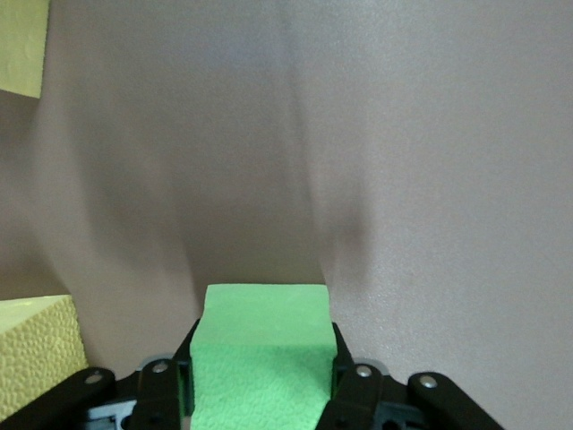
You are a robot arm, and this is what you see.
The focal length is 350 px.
distance from camera to the green block located at column 262, row 350 - 122 mm
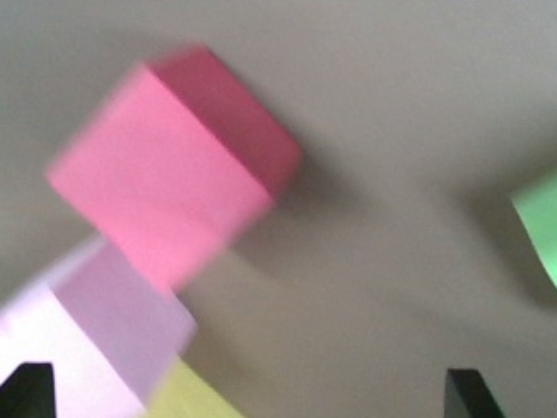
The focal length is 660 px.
distance from camera to the pale pink block located at column 74, row 347 - 258 mm
